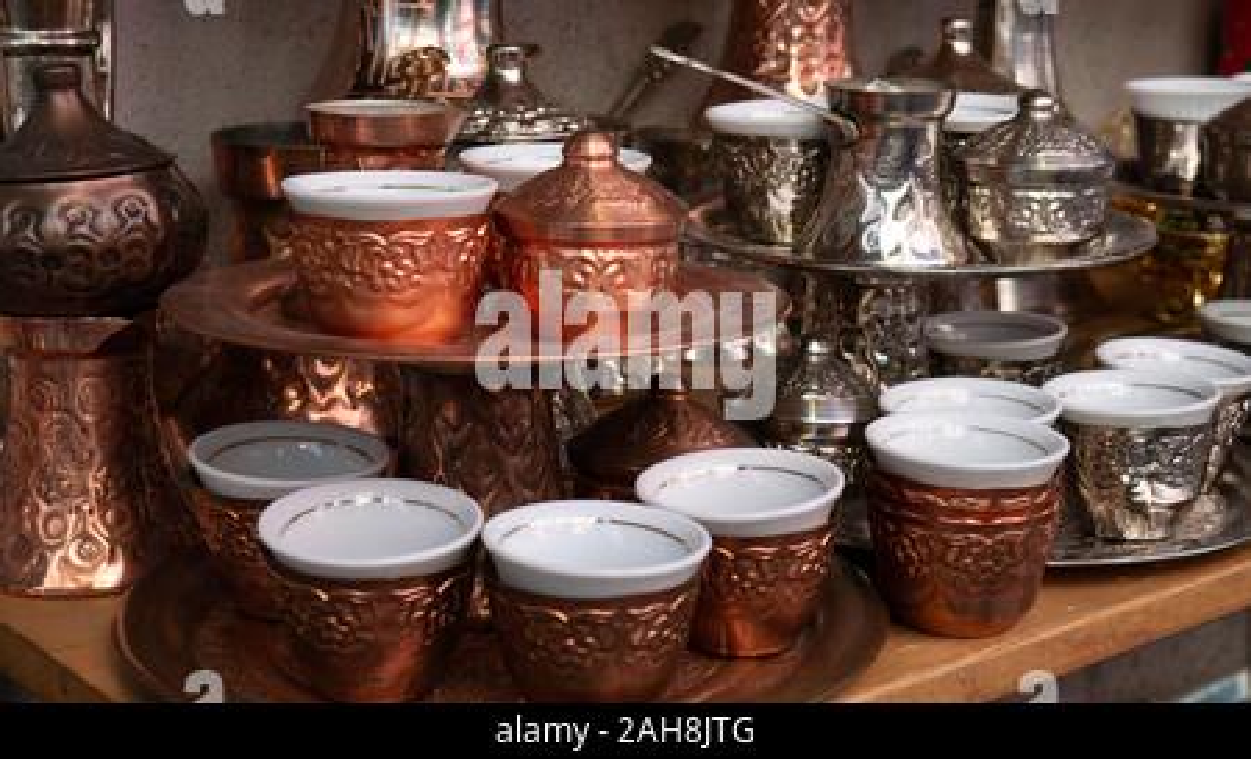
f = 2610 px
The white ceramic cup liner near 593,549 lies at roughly 75.9 centimetres from the camera.
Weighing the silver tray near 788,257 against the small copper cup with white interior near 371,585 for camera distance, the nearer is the small copper cup with white interior.
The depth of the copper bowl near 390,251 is 75.6 centimetres.
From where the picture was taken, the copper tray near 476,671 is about 78.6 centimetres away.
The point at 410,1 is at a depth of 94.3 centimetres.
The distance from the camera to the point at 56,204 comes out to 80.3 centimetres.
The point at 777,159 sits 93.4 centimetres from the camera.
